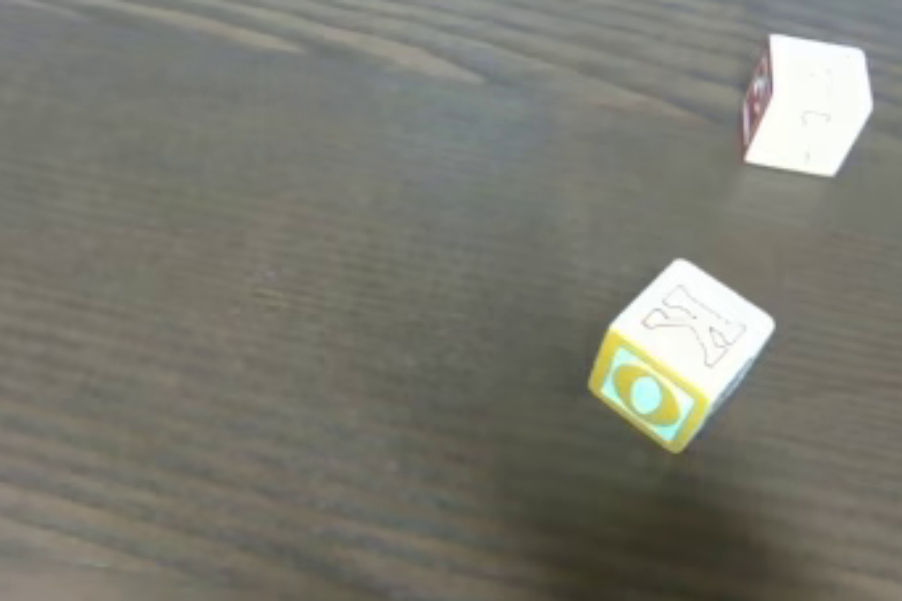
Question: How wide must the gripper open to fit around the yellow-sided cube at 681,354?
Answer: 3.2 cm, roughly.

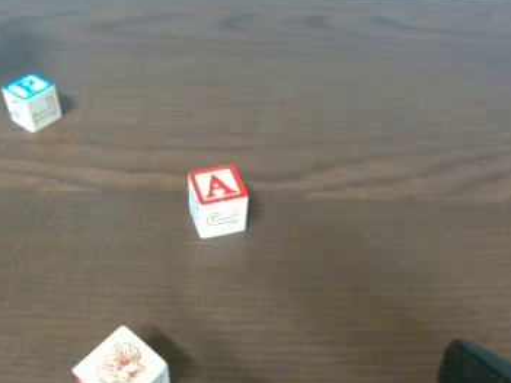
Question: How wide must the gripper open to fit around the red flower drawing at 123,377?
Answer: 1.9 cm, roughly.

